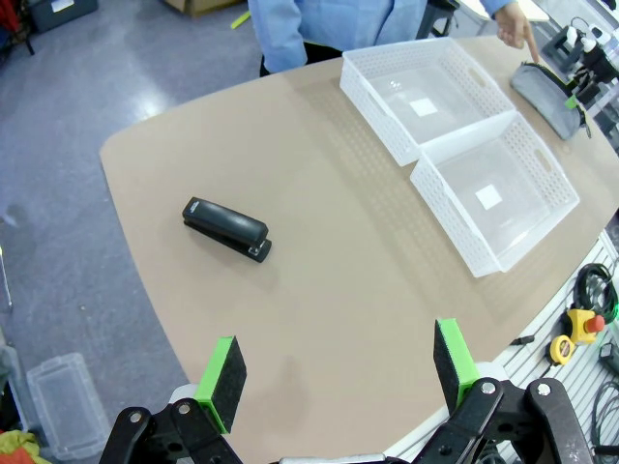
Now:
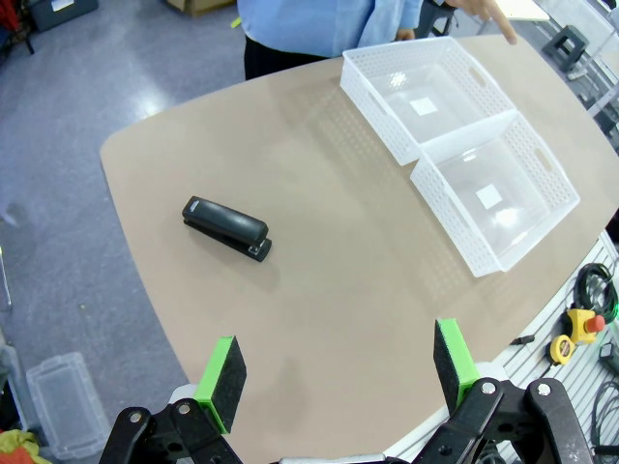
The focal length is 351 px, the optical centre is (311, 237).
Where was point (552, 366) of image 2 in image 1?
[552, 367]
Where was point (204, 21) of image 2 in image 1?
[204, 22]
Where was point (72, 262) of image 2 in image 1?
[72, 263]
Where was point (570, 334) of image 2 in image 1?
[570, 335]
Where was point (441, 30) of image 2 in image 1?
[441, 31]
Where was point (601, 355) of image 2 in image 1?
[601, 355]
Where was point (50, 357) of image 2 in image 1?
[51, 357]
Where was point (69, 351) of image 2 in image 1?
[69, 352]
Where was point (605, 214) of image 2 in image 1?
[605, 214]
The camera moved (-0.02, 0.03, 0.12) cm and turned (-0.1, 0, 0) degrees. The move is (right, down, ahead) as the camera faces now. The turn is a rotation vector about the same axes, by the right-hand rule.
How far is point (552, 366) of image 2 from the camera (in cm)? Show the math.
Match in image 1: (552, 367)
Lens distortion: too large to triangulate
Depth ≈ 60.3 cm
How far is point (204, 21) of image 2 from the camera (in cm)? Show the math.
Match in image 1: (204, 22)
Lens distortion: too large to triangulate
Depth ≈ 188.2 cm
